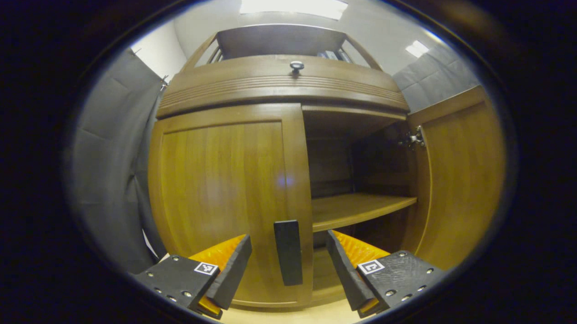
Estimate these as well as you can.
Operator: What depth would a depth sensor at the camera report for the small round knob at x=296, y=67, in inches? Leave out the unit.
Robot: 9.0
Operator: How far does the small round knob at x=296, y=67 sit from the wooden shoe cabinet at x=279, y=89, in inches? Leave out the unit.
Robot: 2.8
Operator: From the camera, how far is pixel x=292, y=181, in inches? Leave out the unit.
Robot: 8.6
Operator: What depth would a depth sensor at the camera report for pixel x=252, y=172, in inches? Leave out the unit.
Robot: 8.4
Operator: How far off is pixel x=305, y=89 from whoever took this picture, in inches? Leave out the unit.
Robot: 9.4
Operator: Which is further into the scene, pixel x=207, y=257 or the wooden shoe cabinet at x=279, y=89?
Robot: wooden shoe cabinet at x=279, y=89
